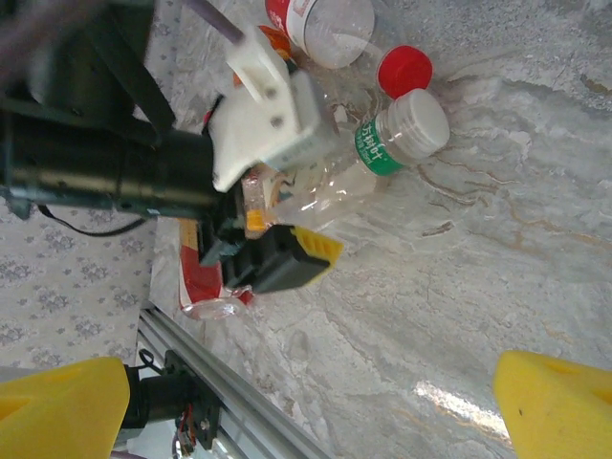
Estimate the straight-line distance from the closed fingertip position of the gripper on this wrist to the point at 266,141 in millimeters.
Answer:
132

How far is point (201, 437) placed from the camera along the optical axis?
49.5 cm

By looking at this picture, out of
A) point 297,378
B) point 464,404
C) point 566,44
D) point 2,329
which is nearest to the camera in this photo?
point 566,44

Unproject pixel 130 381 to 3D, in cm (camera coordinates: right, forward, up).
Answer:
(-23.5, 49.2, -20.1)

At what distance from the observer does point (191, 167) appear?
0.713ft

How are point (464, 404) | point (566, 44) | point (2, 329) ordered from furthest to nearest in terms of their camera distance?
point (2, 329)
point (464, 404)
point (566, 44)

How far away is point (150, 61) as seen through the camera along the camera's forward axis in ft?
2.54

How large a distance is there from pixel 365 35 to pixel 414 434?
0.31m

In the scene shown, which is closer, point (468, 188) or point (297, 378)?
point (468, 188)

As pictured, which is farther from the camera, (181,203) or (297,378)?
(297,378)

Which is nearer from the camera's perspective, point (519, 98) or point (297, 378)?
point (519, 98)

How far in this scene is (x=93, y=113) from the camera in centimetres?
17.0

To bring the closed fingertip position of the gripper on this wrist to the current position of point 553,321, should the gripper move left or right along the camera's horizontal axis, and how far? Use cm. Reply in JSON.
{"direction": "right", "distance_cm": 12.7}

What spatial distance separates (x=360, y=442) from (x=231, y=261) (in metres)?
0.18

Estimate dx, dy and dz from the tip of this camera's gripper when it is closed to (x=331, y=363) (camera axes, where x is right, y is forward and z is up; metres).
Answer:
(0.020, 0.229, -0.080)

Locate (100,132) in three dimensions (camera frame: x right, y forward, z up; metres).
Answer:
(-0.108, 0.194, 0.051)

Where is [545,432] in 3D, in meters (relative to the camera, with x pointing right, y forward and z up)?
(0.049, 0.076, -0.042)

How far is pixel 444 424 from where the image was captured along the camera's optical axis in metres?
0.24

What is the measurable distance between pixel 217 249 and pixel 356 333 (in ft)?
0.45

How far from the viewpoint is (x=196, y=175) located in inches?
8.62

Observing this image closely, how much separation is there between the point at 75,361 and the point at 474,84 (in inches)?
33.03

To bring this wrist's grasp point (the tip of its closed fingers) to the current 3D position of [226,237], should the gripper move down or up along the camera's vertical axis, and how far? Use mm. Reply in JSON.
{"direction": "up", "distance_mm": 31}

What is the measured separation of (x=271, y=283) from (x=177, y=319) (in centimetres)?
44.1

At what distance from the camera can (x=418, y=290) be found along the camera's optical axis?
0.26 metres

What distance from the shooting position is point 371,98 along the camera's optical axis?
1.016 feet

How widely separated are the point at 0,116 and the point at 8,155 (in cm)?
1.8

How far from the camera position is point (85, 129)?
0.623 ft
